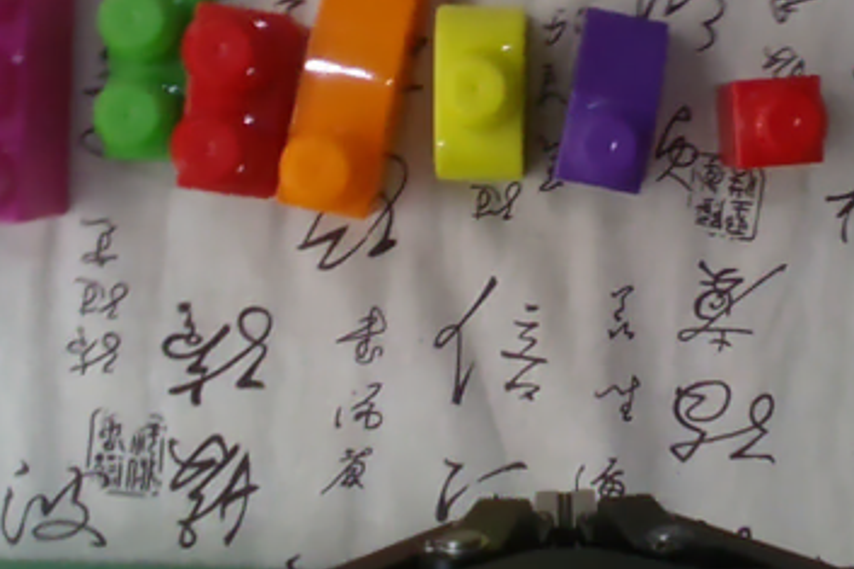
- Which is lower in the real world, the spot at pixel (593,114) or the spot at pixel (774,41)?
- It's the spot at pixel (774,41).
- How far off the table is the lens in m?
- It's 0.410 m up.
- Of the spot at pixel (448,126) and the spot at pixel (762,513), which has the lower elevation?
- The spot at pixel (762,513) is lower.
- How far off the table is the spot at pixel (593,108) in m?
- It's 0.040 m up.
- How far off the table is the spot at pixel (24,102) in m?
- It's 0.031 m up.
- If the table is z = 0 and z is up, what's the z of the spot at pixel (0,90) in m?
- It's 0.043 m up.
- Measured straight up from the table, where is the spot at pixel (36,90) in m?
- Its height is 0.025 m.
